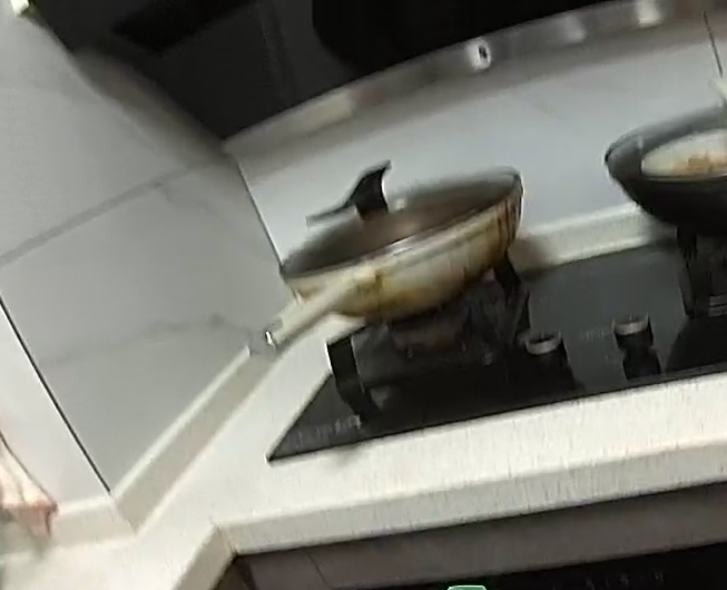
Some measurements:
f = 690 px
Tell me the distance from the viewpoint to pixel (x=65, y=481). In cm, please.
77.1

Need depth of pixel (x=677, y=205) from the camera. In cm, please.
67.8

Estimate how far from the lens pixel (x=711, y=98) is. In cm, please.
90.9

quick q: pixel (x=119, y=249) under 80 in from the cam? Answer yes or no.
Yes

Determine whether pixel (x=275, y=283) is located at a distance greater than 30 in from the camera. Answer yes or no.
Yes

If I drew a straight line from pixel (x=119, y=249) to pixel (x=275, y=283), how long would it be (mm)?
375

